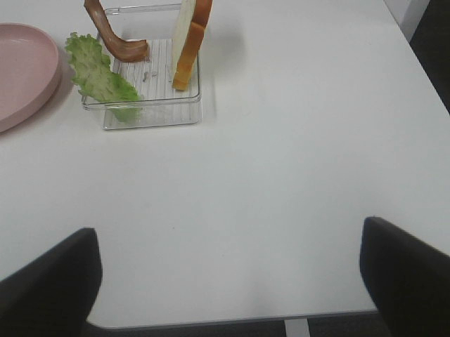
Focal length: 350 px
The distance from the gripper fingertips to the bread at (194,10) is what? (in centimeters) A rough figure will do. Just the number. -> 31
